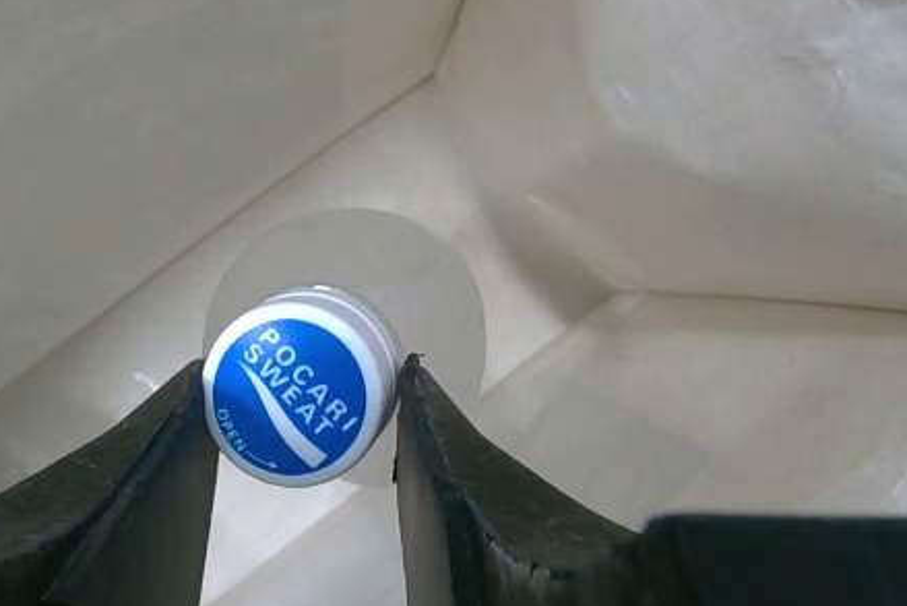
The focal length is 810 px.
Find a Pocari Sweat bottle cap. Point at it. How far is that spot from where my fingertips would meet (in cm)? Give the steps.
Where the fingertips would meet: at (304, 382), depth: about 14.9 cm
Pocari Sweat bottle cap: at (302, 369), depth: about 12.4 cm
Ahead = object depth - fingertip depth = 12.4 - 14.9 = -2.5 cm
Right of the fingertips: about 0.1 cm
Down from the fingertips: about -0.5 cm
Straight-line distance = sqrt(ahead^2 + right^2 + down^2) = sqrt((-2.5)^2 + 0.1^2 + (-0.5)^2) = 2.6 cm
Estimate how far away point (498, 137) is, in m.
0.28
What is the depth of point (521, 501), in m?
0.08
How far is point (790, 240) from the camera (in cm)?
15.8
